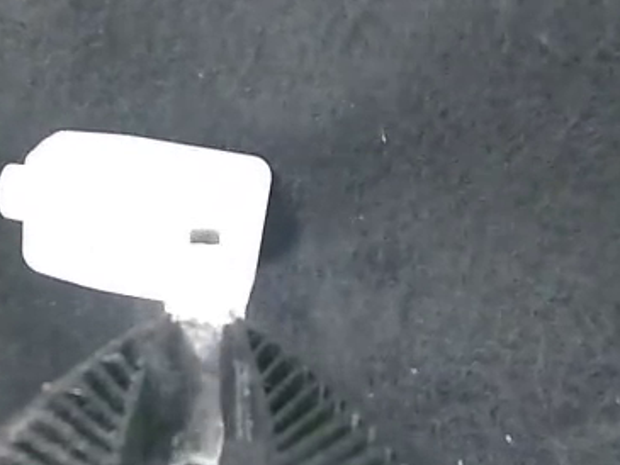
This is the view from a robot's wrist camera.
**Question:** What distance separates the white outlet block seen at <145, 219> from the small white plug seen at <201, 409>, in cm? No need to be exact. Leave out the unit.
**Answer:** 4

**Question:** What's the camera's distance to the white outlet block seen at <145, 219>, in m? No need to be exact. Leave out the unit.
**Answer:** 0.15

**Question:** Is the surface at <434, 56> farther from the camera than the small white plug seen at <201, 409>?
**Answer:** Yep.

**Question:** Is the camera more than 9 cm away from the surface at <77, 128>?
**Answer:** Yep.

